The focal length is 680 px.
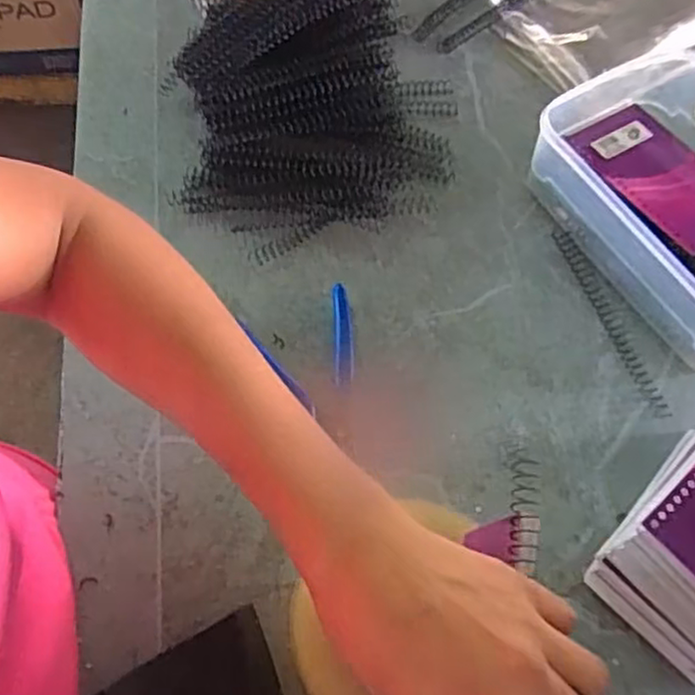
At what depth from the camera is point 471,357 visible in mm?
501

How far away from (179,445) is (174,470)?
1.7 cm

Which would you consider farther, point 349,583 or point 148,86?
point 148,86

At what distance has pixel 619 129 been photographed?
57.1 cm

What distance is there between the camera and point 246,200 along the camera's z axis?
0.514 m

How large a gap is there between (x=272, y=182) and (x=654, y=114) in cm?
32.6

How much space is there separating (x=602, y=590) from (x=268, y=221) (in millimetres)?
329

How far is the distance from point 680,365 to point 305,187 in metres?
0.301

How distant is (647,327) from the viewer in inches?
21.02

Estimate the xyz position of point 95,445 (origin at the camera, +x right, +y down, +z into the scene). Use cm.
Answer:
(-16.9, 6.5, 43.7)

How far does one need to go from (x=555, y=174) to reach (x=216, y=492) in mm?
340

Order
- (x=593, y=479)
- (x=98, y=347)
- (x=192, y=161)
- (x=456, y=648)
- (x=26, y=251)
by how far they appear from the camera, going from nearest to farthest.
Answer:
1. (x=456, y=648)
2. (x=26, y=251)
3. (x=98, y=347)
4. (x=593, y=479)
5. (x=192, y=161)

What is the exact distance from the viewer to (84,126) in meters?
0.544

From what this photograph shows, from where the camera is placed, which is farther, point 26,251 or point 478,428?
point 478,428

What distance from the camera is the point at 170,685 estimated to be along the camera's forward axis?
36.3cm

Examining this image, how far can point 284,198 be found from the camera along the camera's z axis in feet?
1.678

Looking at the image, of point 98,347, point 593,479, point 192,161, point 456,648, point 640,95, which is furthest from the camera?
point 640,95

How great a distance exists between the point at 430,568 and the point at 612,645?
0.762 feet

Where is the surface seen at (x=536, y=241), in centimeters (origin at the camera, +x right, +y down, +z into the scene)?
(14.2, -8.3, 54.6)

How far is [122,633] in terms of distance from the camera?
0.397 metres

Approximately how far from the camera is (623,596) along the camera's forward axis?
0.436 meters

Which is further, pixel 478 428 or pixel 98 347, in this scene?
pixel 478 428

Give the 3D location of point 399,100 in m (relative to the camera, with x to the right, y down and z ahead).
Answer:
(0.039, -0.202, 0.556)
